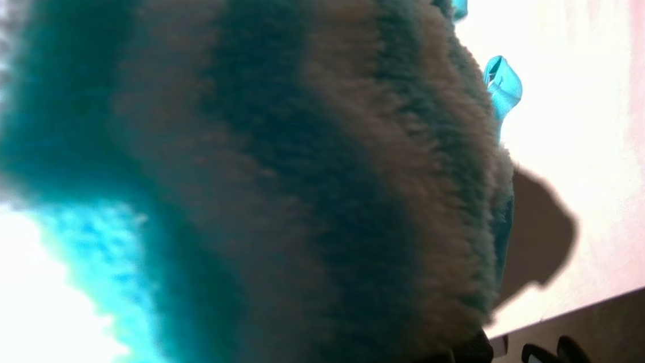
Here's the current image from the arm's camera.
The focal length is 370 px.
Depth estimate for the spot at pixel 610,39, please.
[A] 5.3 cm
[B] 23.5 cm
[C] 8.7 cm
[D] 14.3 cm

D

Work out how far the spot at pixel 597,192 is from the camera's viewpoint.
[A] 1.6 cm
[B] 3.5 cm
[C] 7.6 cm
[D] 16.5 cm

D

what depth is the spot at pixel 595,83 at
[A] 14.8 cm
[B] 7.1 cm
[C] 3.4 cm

A

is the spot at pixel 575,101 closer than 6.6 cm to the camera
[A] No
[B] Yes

A

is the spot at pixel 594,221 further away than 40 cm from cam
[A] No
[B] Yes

A

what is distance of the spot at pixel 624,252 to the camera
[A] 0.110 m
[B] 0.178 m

B

